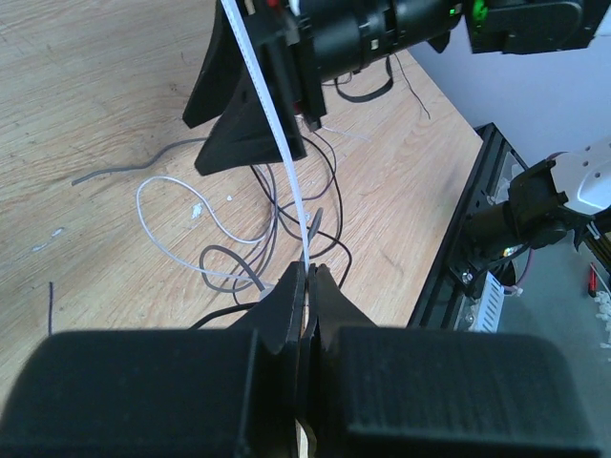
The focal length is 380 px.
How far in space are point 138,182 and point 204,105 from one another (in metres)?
0.09

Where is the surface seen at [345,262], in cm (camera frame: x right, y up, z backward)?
(4.2, -3.5, -40.4)

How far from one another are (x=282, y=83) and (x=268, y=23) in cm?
3.2

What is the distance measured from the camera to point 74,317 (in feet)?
0.83

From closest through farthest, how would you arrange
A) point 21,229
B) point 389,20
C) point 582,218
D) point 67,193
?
point 389,20, point 21,229, point 67,193, point 582,218

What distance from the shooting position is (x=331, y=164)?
448 millimetres

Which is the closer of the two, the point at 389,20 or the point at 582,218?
the point at 389,20

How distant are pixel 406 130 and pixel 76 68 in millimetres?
428

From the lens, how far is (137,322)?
273 millimetres

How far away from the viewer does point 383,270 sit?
0.43m

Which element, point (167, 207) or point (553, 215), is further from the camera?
point (553, 215)

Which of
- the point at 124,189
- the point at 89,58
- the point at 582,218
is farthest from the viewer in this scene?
the point at 582,218

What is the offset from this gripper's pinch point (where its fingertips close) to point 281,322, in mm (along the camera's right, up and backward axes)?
(1, -3, 65)

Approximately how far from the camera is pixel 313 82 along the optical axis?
232 millimetres

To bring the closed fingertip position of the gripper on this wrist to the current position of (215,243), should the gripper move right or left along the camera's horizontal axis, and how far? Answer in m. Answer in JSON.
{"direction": "left", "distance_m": 0.074}

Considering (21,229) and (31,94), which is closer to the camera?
(21,229)

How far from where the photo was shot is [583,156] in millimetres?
397

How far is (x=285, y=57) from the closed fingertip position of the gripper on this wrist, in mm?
122

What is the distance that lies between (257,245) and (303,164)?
0.12 m

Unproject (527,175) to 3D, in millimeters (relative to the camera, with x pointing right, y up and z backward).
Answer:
(274, 68, -459)

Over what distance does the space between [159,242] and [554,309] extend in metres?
0.63

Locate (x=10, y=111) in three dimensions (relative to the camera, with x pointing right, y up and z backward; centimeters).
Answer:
(-22.1, 8.9, -27.7)

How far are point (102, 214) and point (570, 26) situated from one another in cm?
33.2

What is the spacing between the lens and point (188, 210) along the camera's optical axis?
12.86 inches

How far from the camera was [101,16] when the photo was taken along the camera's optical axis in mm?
347

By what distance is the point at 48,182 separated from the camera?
0.27 m

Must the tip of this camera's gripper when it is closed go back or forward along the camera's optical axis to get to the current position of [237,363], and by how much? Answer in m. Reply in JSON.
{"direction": "back", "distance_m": 0.117}
